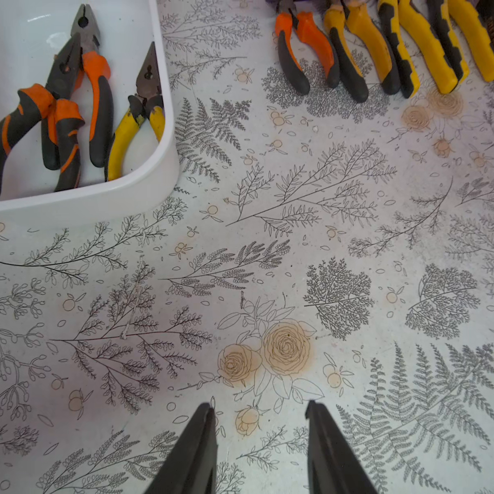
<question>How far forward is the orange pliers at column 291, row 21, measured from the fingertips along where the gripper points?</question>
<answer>10.6 inches.</answer>
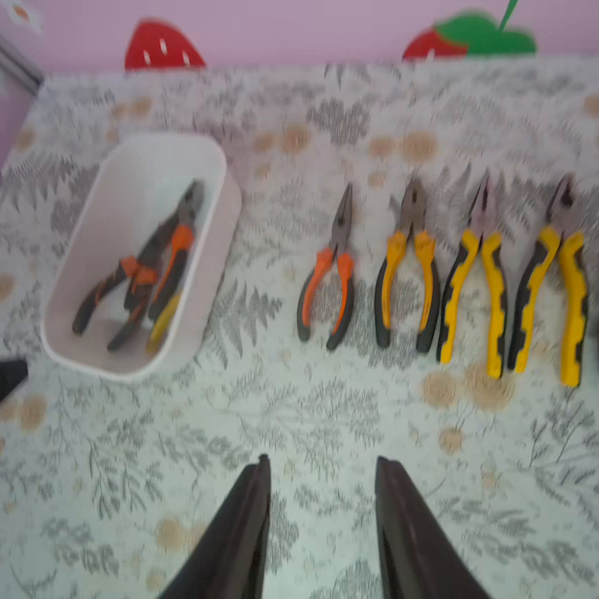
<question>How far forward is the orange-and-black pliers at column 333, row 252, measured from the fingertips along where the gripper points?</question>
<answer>10.5 inches.</answer>
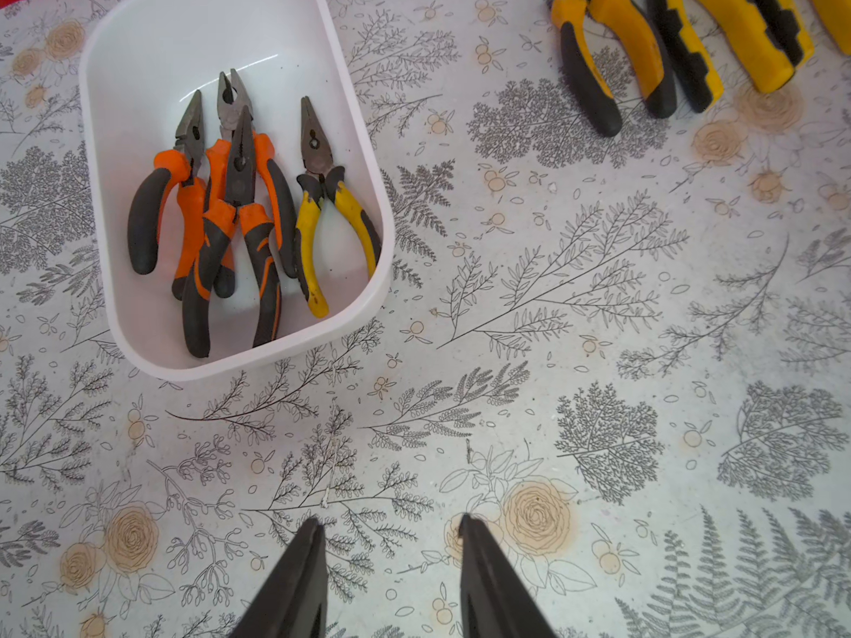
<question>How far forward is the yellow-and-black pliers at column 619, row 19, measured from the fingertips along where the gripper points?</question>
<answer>9.1 inches.</answer>
